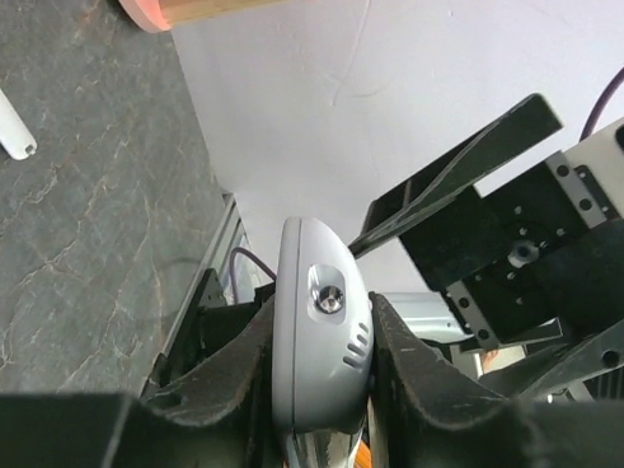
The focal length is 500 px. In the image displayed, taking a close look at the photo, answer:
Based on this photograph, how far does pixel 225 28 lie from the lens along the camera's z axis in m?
0.67

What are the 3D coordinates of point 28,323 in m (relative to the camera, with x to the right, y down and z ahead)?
(-0.165, 0.052, 0.296)

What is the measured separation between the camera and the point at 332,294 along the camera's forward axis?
0.09 m

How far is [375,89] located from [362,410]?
2.198 feet

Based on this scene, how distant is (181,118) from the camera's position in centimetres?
62.5

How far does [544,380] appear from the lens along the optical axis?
0.21 meters

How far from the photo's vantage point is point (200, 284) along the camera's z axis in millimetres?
579

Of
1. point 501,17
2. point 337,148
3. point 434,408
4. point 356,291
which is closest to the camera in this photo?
point 434,408

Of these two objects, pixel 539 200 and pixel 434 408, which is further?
pixel 539 200

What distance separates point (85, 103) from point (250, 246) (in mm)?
467

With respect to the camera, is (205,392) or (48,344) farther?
(48,344)

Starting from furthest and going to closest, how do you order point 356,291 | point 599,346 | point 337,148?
1. point 337,148
2. point 599,346
3. point 356,291

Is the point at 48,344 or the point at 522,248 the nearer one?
the point at 522,248

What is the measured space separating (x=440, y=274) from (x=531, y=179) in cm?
6.9

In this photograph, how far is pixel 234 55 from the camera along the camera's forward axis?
68.4 cm

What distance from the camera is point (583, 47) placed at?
0.68 meters

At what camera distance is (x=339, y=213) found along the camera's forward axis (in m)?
0.82

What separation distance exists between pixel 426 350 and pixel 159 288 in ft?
1.36

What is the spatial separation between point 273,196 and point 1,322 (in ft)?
1.79

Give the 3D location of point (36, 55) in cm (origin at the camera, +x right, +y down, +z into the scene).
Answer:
(-19.0, -12.3, 35.1)

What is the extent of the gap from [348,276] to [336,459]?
36 mm

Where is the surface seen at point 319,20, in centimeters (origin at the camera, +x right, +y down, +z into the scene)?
(1.1, -28.4, 66.4)

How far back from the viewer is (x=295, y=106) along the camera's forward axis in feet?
2.37
